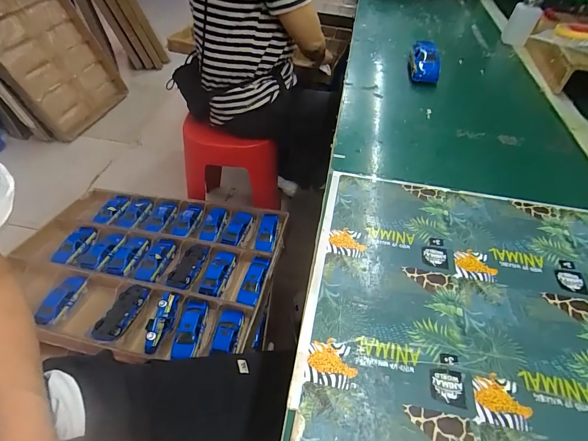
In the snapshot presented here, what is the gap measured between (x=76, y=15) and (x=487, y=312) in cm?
245.8

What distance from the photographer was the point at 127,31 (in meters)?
2.174

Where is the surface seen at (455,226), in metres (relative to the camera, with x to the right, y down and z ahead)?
(0.200, 0.008, 0.406)

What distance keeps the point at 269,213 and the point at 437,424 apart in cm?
70.3

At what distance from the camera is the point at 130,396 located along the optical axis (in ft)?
1.501

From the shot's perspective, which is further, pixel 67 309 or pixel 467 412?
pixel 67 309

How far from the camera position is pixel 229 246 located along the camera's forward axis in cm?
83.5

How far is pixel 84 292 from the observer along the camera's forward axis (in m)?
0.780

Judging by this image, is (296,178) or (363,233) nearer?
(363,233)

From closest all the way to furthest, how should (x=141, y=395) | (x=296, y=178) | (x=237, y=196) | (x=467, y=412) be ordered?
(x=467, y=412) < (x=141, y=395) < (x=296, y=178) < (x=237, y=196)

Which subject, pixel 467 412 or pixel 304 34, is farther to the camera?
pixel 304 34

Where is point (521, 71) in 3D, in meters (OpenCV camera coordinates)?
(0.514, -0.337, 0.741)

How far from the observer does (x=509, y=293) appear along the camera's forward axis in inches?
13.65

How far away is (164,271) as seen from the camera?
799 mm

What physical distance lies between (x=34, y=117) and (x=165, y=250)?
132.5 centimetres

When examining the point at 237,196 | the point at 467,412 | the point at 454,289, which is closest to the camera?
the point at 467,412

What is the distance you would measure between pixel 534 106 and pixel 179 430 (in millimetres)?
808

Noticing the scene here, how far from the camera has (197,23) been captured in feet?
2.685

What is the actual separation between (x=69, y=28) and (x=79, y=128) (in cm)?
65.0

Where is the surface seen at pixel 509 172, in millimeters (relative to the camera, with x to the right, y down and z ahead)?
(324, -73, 492)

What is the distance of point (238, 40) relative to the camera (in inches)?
30.21

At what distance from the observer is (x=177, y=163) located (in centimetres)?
176.3

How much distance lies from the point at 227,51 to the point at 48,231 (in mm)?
717
